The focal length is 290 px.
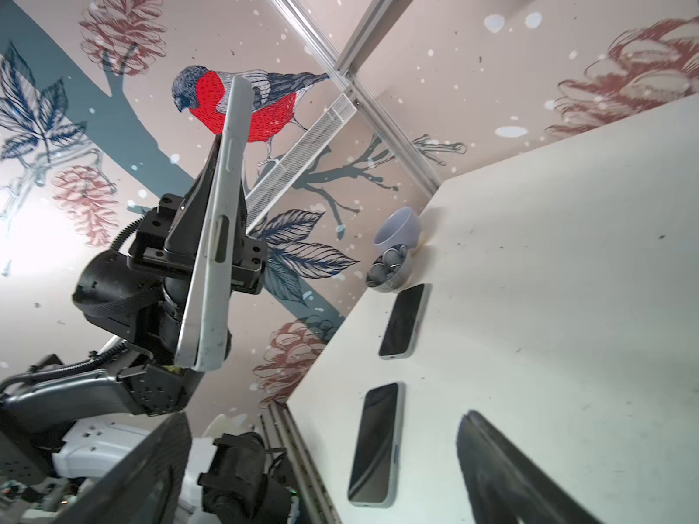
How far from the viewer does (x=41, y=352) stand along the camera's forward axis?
0.547m

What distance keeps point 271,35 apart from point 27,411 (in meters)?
0.839

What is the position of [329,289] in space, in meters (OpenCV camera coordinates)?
(-0.059, 0.071, 0.805)

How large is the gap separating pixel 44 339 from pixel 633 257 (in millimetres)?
962

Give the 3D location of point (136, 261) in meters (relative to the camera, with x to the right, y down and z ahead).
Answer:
(-0.156, 0.000, 0.202)

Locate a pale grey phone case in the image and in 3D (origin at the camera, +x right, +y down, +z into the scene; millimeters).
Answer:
(219, 217), at (-60, -19, 130)

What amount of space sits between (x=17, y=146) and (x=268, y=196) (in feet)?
1.635

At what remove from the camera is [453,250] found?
0.604 m

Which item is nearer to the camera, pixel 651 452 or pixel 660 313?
pixel 651 452

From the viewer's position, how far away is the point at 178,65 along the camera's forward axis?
0.646 meters

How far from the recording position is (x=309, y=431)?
549 mm

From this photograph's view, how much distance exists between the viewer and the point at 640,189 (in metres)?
0.400

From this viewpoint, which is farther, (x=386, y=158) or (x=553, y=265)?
(x=386, y=158)

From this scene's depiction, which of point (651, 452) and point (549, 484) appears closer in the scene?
point (549, 484)

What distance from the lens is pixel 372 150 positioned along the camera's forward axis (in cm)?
85.4

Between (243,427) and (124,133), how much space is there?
0.696 meters

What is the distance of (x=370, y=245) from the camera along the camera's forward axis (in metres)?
0.855

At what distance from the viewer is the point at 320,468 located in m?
0.470
